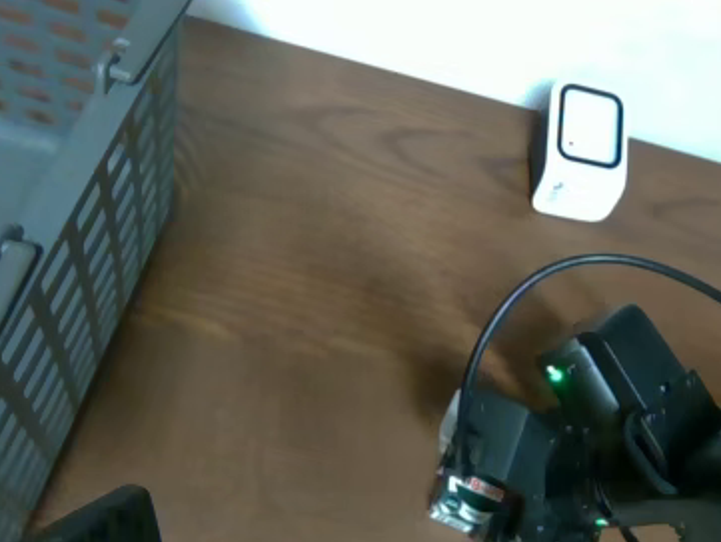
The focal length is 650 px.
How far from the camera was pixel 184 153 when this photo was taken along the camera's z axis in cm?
63.3

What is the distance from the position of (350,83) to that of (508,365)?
1.140 ft

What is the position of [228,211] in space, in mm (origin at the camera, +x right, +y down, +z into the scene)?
(-114, -53, 608)

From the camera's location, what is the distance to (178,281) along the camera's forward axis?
56.7 centimetres

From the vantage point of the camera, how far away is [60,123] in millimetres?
574

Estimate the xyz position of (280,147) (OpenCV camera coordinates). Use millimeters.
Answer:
(-74, -119, 653)

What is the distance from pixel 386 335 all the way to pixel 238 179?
202mm

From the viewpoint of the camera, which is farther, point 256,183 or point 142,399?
point 256,183

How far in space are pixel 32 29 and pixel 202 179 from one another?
0.567ft

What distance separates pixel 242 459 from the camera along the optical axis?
0.500 meters

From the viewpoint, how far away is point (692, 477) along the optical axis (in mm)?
287

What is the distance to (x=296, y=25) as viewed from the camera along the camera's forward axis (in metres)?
0.708

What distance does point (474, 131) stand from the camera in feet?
2.317

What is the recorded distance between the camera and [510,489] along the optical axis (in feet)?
1.376

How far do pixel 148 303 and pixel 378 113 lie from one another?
305 millimetres

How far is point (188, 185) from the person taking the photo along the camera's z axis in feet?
2.020

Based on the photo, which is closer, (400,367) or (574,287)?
(400,367)

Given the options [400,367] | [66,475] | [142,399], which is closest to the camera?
[66,475]

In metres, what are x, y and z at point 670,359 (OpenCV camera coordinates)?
(0.168, 0.048, 0.330)

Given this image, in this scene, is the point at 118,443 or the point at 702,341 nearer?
the point at 118,443

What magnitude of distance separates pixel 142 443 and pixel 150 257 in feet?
0.517

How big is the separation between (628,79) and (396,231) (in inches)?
12.32

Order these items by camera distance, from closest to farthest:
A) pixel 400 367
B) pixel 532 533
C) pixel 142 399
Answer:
pixel 532 533
pixel 142 399
pixel 400 367
